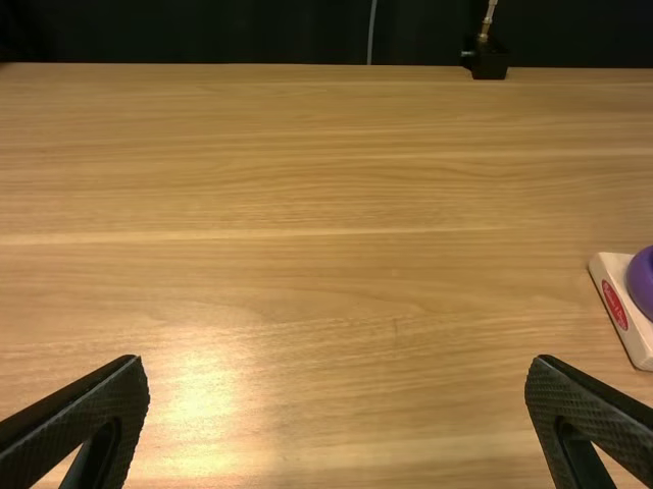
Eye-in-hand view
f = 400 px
Work out how far the spot at pixel (394, 157) is from the camera's viewpoint. Use millimeters.
=> 392 mm.
Work out how far the spot at pixel (165, 468) is from the camera's viewpoint. Use millimeters.
=> 186 mm.
Work out how far the spot at pixel (554, 102) is from the camera's viewpoint. Use millimeters.
=> 503 mm.
Work out how far the spot at pixel (327, 400) is from the camera's viewpoint. Use millimeters.
=> 213 mm.
Work out how far the spot at pixel (206, 197) is from the camera's viewpoint. Use millimeters.
=> 336 mm.
Work out how far the spot at pixel (256, 15) is from the camera's viewpoint. Use millimeters.
=> 533 mm.
Please determine how far apart the spot at pixel (165, 468) and the spot at pixel (256, 15) are. Use millimeters.
=> 539 mm.
